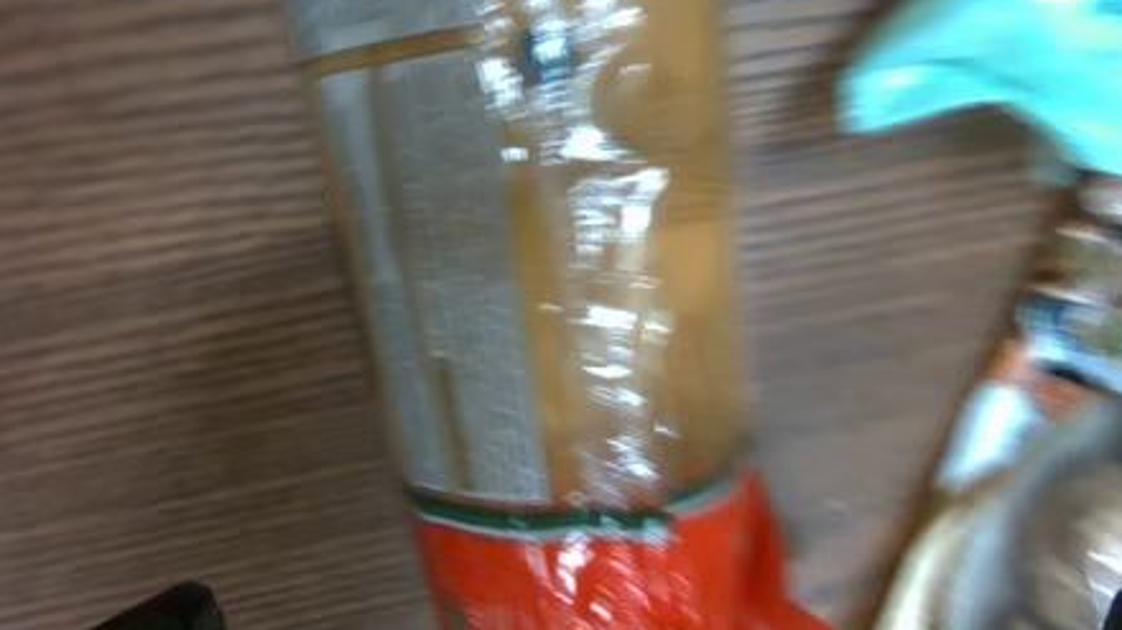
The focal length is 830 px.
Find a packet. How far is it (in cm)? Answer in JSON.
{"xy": [513, 70], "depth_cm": 12.8}
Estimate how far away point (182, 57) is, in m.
0.161
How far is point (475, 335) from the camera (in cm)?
13.7
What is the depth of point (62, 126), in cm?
16.1
